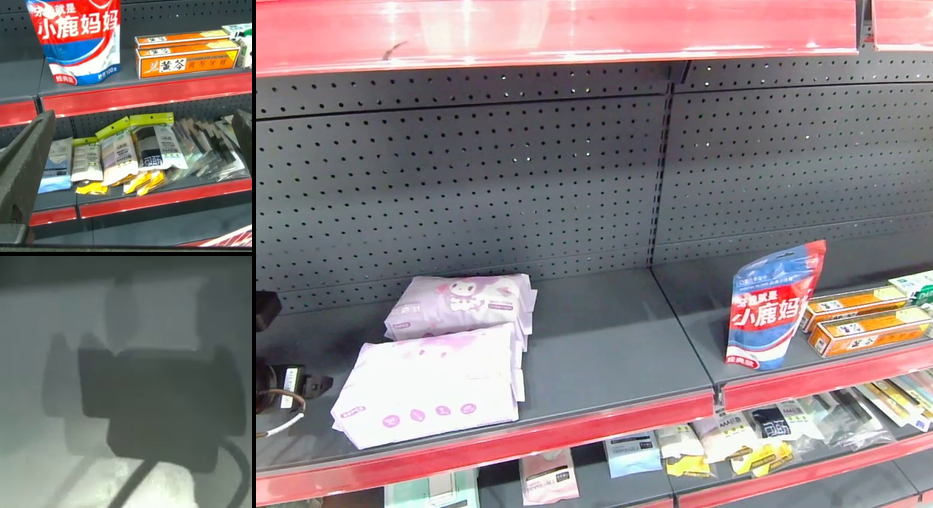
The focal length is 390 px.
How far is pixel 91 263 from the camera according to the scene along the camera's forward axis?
0.703 feet

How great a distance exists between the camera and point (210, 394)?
19.8 cm

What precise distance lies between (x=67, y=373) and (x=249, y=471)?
0.349 ft

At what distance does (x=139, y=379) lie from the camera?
20.5 cm

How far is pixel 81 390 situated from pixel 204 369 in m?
0.065

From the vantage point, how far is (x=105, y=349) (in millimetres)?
209

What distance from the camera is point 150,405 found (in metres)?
0.202

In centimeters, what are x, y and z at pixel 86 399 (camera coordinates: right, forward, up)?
(-2.1, 20.8, -0.9)

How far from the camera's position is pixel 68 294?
215mm

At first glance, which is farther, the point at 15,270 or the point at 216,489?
the point at 15,270

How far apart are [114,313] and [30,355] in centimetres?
5.2

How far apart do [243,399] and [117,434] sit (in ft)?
0.216

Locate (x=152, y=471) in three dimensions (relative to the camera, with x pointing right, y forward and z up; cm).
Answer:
(1.4, 19.8, -4.6)

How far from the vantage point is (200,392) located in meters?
0.199

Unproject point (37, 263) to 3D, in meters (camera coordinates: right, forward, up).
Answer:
(-0.049, 0.220, 0.065)

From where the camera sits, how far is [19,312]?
0.720 ft

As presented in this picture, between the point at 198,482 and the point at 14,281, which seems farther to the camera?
the point at 14,281

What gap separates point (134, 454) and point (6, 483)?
74 millimetres

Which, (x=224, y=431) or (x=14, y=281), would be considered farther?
(x=14, y=281)

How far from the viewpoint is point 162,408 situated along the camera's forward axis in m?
0.201

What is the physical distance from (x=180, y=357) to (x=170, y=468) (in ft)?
0.186
